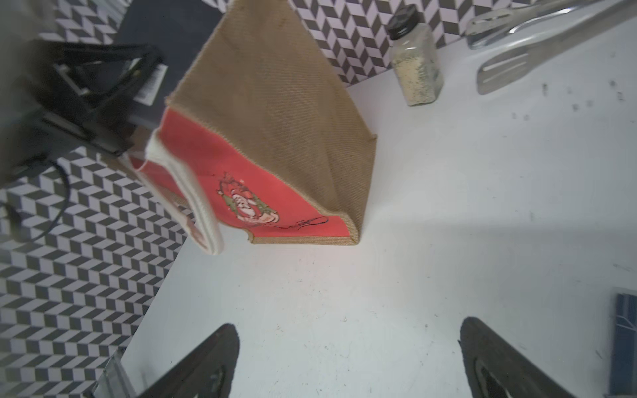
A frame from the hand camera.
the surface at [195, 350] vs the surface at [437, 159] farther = surface at [437, 159]
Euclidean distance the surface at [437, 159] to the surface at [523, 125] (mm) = 91
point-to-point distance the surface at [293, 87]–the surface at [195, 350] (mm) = 222
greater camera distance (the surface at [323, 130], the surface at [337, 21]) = surface at [337, 21]
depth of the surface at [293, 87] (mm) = 231
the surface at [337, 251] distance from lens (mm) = 308
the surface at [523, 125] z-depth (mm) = 249
